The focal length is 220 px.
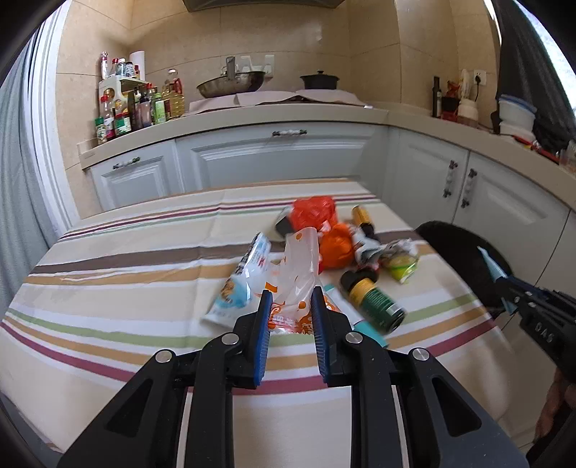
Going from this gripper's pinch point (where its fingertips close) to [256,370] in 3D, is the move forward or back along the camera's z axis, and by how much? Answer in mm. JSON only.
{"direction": "back", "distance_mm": 67}

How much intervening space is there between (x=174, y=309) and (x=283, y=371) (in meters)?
0.124

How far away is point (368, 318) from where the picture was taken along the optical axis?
0.179m

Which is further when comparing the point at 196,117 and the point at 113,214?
the point at 196,117

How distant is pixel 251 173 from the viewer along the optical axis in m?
0.755

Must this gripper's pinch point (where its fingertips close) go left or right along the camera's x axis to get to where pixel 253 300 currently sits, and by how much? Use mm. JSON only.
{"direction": "left", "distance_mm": 32}

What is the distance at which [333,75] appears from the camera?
1.039 metres

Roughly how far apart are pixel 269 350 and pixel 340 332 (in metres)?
0.099

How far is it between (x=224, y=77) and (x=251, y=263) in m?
0.836

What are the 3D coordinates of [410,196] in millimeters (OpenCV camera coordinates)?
(451, -173, 734)

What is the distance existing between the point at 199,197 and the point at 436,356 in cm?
46.8

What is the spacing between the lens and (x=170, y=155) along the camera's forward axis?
0.631 m

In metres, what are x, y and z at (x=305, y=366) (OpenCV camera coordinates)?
(0.011, 0.093, 0.146)

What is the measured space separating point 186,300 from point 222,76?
0.854 metres

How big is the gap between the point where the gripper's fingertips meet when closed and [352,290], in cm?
8.2

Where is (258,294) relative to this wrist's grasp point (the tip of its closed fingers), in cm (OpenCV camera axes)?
(-2.9, 1.2, 6.3)

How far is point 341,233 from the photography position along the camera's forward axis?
9.23 inches

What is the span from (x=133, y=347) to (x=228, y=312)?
10.3cm

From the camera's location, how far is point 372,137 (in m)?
0.765

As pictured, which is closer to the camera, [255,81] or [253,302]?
[253,302]

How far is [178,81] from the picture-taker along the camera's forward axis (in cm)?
72.5

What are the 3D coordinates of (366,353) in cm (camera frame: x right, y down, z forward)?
(2.5, 3.8, 6.4)

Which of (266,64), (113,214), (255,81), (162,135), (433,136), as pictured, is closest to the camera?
(113,214)

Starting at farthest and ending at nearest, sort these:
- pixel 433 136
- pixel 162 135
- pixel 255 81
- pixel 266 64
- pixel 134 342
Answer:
pixel 266 64 > pixel 255 81 > pixel 162 135 > pixel 433 136 > pixel 134 342

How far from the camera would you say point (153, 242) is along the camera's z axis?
29.4 cm

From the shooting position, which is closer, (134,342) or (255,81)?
(134,342)

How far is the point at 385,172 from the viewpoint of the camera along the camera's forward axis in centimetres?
86.2
